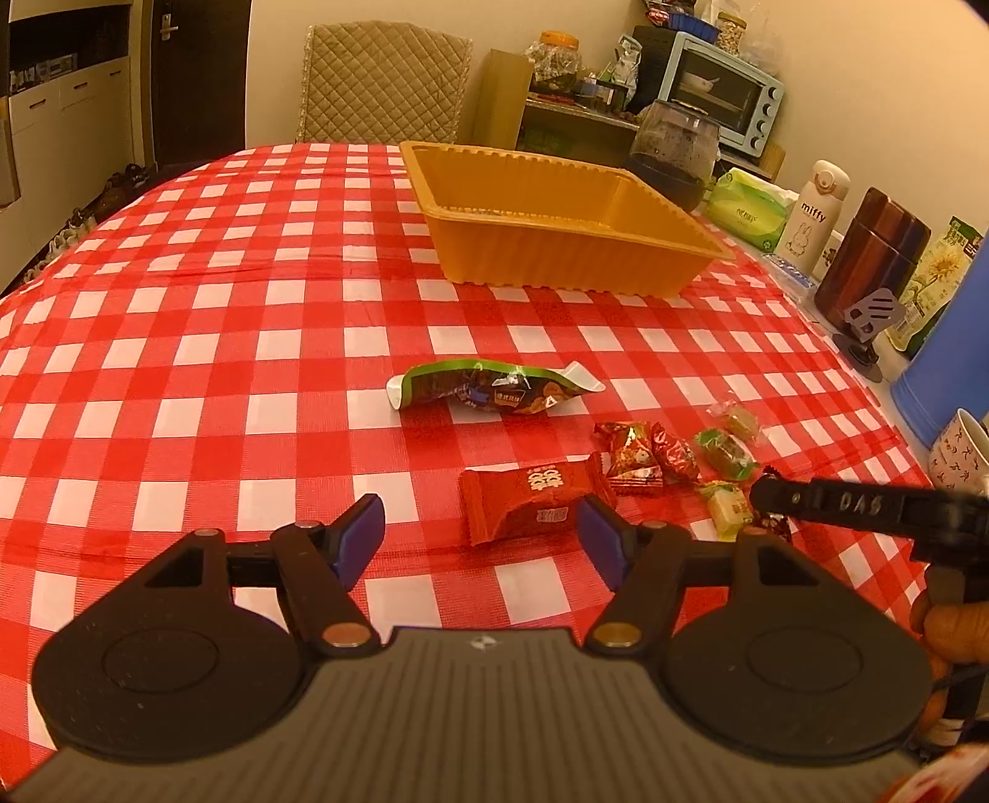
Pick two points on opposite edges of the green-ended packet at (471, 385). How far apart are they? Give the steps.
Actual size ≈ 11.7 cm
Edge pixels: (387, 383), (600, 389)
Size in pixels = √((600 − 387)² + (389 − 383)²) = 213 px
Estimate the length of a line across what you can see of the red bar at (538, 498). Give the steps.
Actual size ≈ 3.1 cm
Edge pixels: (533, 465), (544, 534)
Size in pixels = √((544 − 533)² + (534 − 465)²) = 70 px
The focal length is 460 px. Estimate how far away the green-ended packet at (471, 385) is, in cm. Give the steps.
Distance from the camera = focal length × actual size / size in pixels = 460 × 11.7 / 213 = 25.3 cm
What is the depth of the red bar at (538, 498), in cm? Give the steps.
Distance from the camera = focal length × actual size / size in pixels = 460 × 3.1 / 70 = 20.4 cm
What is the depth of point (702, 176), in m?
0.562
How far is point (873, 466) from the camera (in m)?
0.288
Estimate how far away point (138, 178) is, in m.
2.040
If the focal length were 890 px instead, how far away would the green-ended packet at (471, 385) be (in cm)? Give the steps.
Distance from the camera = focal length × actual size / size in pixels = 890 × 11.7 / 213 = 48.9 cm
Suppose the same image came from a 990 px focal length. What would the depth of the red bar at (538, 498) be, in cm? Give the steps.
Distance from the camera = focal length × actual size / size in pixels = 990 × 3.1 / 70 = 43.8 cm
